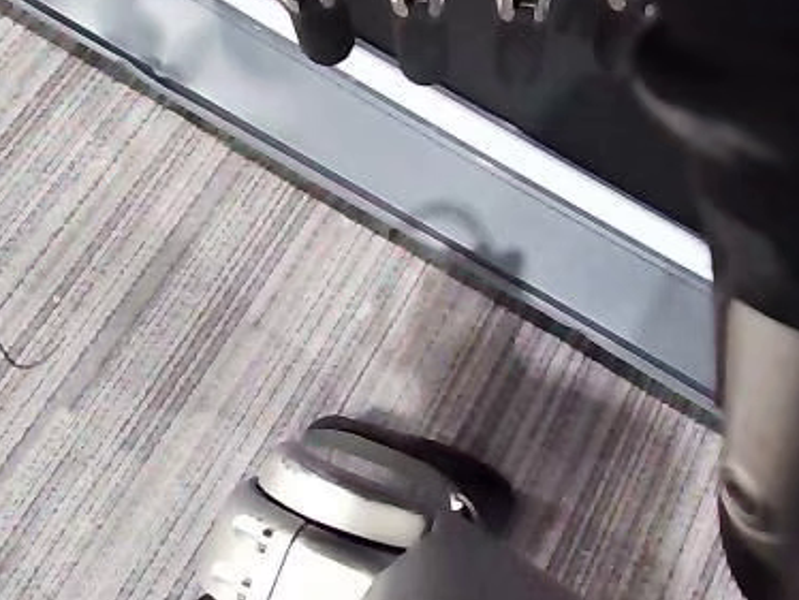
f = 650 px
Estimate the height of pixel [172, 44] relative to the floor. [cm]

12.1 centimetres

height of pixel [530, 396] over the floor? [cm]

0.0 centimetres

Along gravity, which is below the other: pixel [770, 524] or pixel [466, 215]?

Pixel [466, 215]

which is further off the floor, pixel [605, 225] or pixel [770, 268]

Pixel [770, 268]

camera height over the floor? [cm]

56.4 centimetres

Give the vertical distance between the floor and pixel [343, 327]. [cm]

0.0 centimetres

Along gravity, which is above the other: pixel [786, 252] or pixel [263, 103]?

Pixel [786, 252]

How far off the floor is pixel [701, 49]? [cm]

50.2 centimetres

